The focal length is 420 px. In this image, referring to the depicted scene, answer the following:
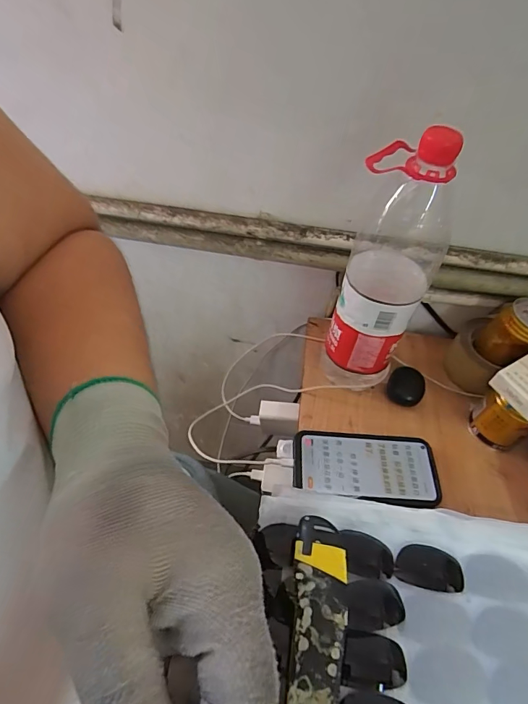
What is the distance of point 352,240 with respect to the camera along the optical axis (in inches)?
20.63

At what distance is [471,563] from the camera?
1.137 ft

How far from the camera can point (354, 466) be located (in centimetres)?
48.8

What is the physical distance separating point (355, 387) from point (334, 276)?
153 mm

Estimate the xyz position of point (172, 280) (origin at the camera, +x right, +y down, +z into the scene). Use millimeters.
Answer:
(-143, -113, 661)

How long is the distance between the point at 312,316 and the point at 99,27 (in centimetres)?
42.9

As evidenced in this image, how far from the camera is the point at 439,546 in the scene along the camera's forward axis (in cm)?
35.1

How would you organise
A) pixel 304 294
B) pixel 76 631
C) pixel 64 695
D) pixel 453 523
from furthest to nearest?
pixel 304 294, pixel 453 523, pixel 64 695, pixel 76 631

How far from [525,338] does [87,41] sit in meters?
0.57

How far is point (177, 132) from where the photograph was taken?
44.9 cm

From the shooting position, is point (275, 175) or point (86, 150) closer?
point (275, 175)

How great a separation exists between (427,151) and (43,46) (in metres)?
0.40

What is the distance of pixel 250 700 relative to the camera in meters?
0.13

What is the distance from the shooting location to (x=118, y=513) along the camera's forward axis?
15.2cm

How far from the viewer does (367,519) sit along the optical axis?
35.9 cm

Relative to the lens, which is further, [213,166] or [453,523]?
[213,166]

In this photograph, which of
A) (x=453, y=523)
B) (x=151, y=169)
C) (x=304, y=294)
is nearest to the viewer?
(x=453, y=523)

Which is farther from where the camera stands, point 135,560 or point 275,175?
point 275,175

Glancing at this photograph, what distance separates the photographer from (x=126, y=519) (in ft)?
0.49

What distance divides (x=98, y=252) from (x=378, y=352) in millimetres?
326

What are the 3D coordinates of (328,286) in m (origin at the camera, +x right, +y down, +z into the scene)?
(0.091, -0.093, 0.597)

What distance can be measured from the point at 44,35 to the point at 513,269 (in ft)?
1.91

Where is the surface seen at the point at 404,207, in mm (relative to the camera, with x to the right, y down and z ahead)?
(133, -136, 398)
